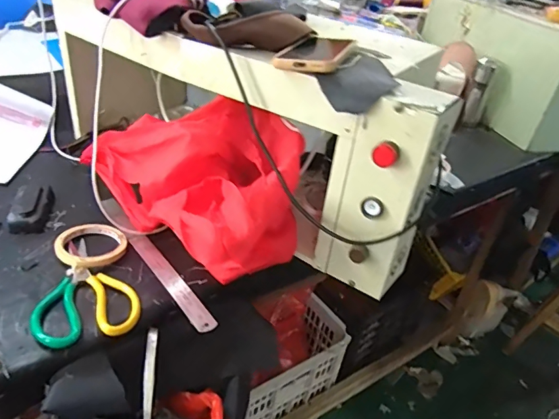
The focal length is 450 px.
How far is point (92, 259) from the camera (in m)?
0.636
